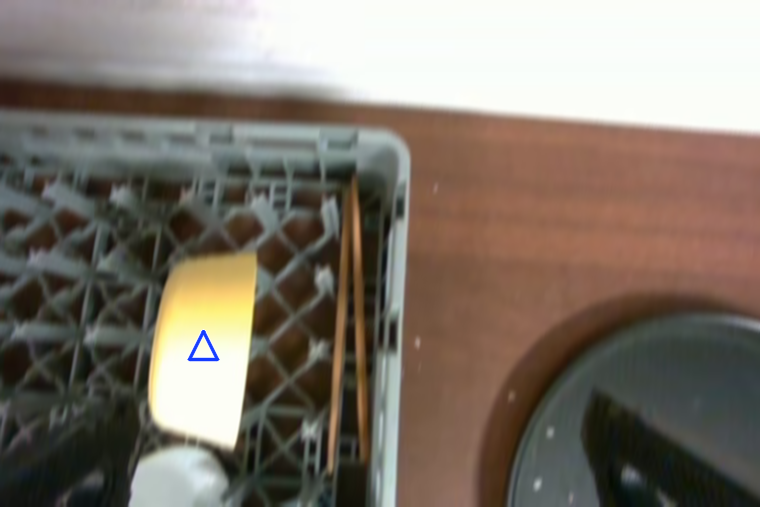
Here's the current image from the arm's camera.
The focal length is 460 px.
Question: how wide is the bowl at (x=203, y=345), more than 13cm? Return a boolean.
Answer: False

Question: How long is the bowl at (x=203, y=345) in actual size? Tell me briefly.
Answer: Maybe 10.3cm.

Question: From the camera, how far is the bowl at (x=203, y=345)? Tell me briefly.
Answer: 24.0cm from the camera.

